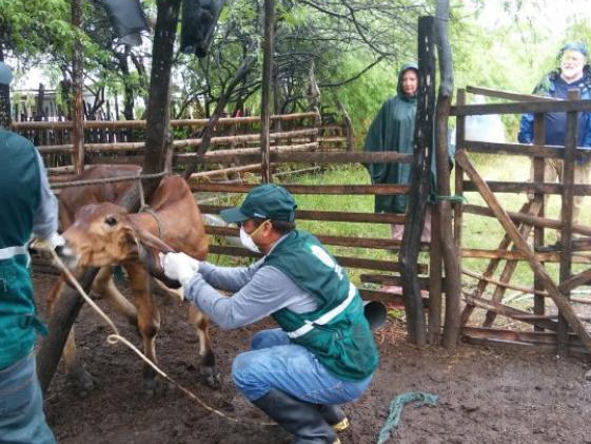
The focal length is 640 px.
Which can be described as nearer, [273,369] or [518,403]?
[273,369]

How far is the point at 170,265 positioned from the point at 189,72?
33.3 ft

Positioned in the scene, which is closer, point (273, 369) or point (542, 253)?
point (273, 369)

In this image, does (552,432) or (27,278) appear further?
(552,432)

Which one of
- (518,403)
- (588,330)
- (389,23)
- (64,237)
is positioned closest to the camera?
(64,237)

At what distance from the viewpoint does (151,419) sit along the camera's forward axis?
4191 millimetres

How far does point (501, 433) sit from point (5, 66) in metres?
3.29

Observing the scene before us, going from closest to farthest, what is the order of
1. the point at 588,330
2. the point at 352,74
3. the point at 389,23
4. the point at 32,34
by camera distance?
the point at 588,330 < the point at 32,34 < the point at 389,23 < the point at 352,74

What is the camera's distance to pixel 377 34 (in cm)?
745

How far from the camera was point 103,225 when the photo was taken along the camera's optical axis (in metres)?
3.51

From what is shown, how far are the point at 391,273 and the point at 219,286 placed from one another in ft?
11.0

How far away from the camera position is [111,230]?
11.6 ft

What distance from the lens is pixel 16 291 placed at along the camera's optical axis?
7.32ft

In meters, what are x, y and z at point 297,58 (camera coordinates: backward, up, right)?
(-13.02, 3.30, 0.05)

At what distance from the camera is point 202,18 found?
4.22m

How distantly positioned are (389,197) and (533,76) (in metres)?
12.5

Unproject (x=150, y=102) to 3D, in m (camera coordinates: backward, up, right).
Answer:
(-3.56, 0.65, -0.80)

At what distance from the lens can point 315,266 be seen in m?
3.26

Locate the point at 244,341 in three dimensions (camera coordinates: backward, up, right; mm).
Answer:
(-5532, -1020, -432)

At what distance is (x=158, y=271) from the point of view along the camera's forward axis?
3.62 meters

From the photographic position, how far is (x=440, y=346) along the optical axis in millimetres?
5246

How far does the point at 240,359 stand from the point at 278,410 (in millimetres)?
345

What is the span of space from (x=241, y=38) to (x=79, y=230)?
26.2ft
